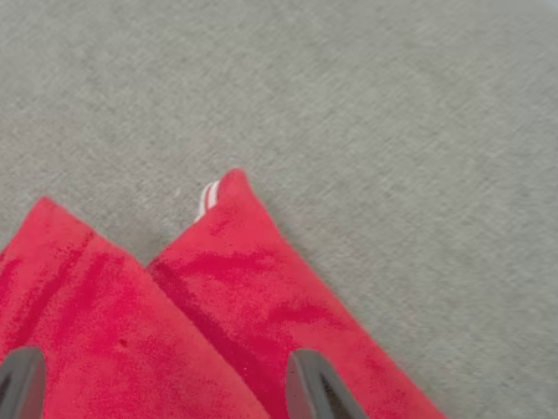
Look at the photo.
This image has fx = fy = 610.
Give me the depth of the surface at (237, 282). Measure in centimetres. 22.1
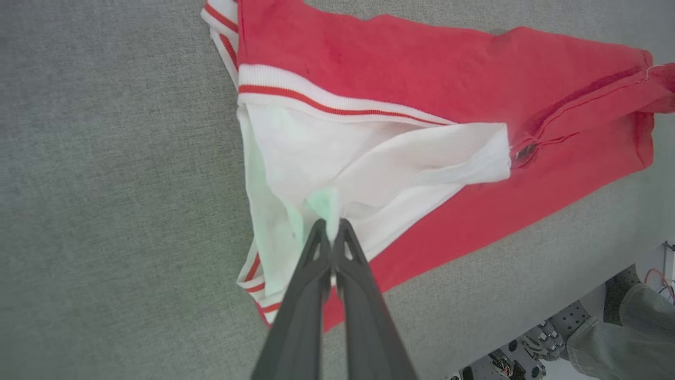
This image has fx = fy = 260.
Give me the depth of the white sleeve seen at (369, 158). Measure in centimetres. 14.5
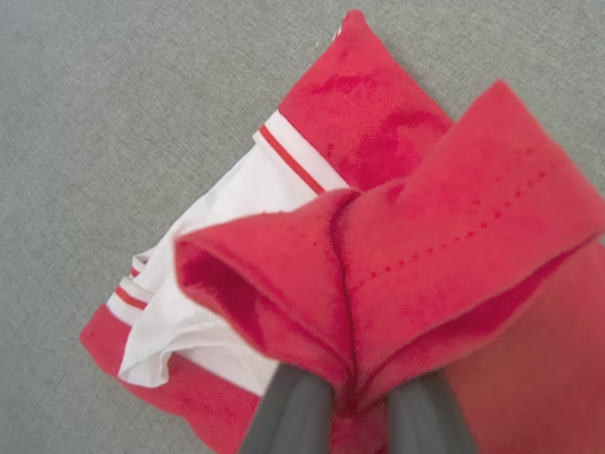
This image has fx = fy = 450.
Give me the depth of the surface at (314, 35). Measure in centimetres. 23.9
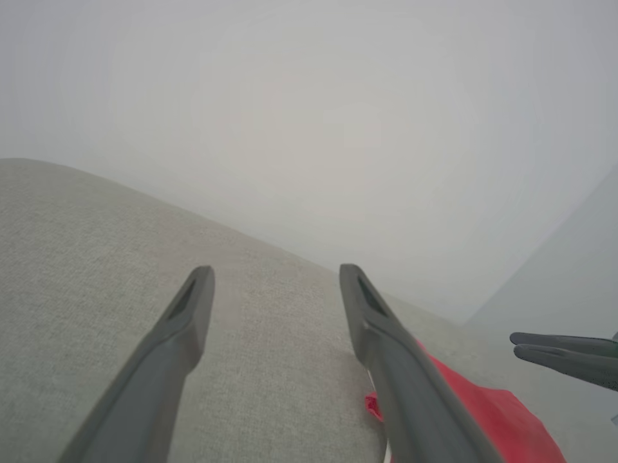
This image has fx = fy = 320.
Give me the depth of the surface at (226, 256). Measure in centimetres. 32.7
